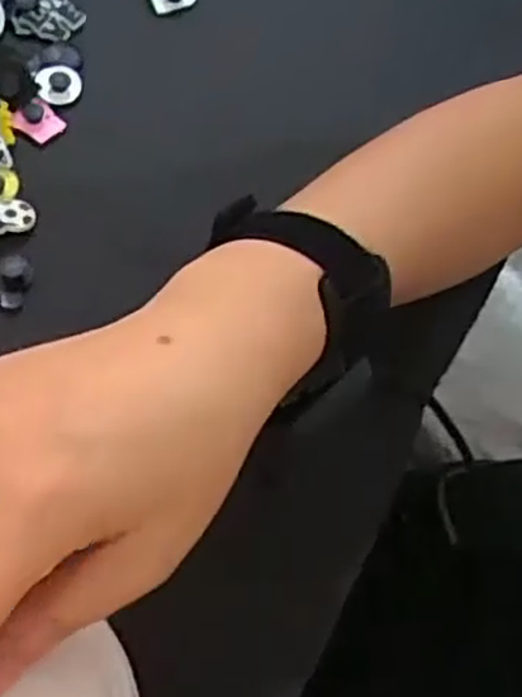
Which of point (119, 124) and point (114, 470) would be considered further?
point (119, 124)

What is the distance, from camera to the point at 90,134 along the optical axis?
0.440 m

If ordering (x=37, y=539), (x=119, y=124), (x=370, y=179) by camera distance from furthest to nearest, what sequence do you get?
(x=119, y=124) > (x=370, y=179) > (x=37, y=539)

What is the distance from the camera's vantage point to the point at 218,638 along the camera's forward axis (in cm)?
33.0

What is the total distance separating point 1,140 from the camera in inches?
16.41

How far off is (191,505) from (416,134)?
0.197m

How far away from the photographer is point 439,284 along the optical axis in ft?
1.216

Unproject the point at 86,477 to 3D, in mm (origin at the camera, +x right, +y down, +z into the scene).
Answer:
(-46, 34, 219)

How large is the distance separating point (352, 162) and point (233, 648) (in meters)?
0.197

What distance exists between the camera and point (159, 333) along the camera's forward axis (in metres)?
0.252

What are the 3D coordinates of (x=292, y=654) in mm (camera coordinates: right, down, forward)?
(11, 120, 340)

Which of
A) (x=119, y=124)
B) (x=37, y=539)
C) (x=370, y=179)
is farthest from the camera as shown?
(x=119, y=124)

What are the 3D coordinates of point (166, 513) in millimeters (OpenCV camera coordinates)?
(-27, 46, 236)

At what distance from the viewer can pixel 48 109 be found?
1.425 feet

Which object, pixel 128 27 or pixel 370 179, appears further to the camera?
pixel 128 27

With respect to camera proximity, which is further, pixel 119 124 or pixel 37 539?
pixel 119 124

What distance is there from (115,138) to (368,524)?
0.782 ft

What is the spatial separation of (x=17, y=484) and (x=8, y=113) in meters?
0.275

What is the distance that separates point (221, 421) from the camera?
246 mm

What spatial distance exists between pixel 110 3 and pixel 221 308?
0.293 meters

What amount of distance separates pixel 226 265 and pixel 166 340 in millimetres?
42

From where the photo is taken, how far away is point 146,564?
0.239 m

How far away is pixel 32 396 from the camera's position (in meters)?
0.230
